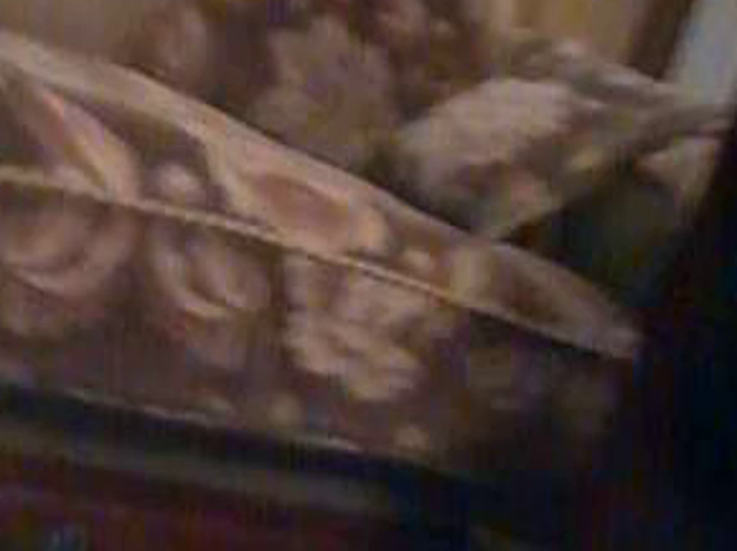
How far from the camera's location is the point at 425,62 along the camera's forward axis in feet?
5.624

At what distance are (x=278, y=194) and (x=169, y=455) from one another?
283 millimetres

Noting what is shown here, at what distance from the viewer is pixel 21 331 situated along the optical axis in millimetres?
776

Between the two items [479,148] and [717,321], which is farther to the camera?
[479,148]

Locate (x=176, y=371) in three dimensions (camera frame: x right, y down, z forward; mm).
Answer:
(-207, 78, 868)

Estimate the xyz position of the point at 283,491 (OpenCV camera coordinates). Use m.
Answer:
(-0.118, 0.217, 1.107)

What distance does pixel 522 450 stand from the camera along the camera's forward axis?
1.165 metres

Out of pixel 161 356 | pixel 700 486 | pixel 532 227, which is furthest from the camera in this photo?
pixel 532 227

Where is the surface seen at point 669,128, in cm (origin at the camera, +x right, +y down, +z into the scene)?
(47.9, -18.0, 144.3)

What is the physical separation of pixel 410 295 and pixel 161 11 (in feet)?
2.347

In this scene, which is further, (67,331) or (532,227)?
(532,227)

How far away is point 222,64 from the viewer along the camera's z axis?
57.17 inches

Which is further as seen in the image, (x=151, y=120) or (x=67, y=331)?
(x=151, y=120)

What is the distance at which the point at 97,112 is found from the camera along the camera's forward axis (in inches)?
33.69

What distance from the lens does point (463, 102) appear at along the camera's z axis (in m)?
1.599

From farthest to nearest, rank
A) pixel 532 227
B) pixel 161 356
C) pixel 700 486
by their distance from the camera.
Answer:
1. pixel 532 227
2. pixel 161 356
3. pixel 700 486

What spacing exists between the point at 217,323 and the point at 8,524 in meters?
0.305

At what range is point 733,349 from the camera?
750 millimetres

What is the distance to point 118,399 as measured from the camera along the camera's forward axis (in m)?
0.842

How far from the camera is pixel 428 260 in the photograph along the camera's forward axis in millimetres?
1070

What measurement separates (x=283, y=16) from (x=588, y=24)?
2071 mm

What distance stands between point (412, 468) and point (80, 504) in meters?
0.414

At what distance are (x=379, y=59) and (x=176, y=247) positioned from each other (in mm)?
871
